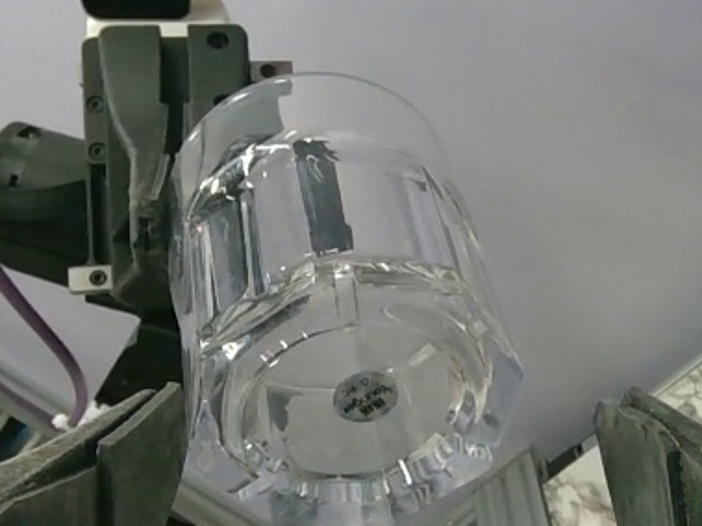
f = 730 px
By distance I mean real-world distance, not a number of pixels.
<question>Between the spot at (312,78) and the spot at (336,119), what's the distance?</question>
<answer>Looks like 2.7 centimeters.</answer>
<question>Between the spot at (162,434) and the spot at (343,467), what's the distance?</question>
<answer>Looks like 3.5 centimeters.</answer>
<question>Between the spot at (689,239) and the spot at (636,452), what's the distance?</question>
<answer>Looks like 62.9 centimeters.</answer>
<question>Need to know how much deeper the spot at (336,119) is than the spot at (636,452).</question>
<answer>The spot at (336,119) is farther by 4.8 centimeters.</answer>
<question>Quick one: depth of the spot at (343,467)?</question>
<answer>13.9 centimeters, roughly.</answer>
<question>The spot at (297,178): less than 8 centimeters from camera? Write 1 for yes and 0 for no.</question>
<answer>0</answer>
